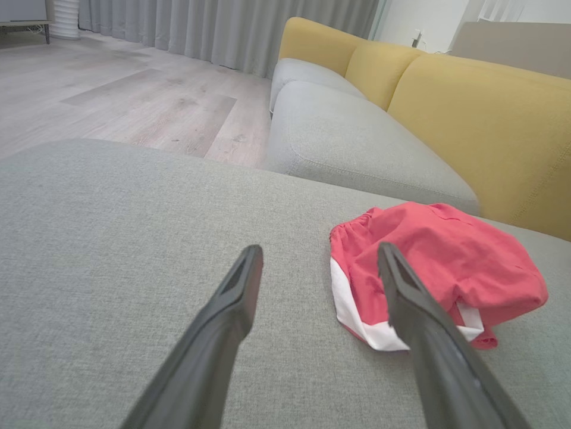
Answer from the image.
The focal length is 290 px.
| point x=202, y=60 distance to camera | 3.4 meters |
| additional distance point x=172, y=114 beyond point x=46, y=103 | 0.3 meters |
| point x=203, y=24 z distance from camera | 3.3 meters |
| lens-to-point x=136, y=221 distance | 0.3 meters |
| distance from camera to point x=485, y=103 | 0.9 meters |
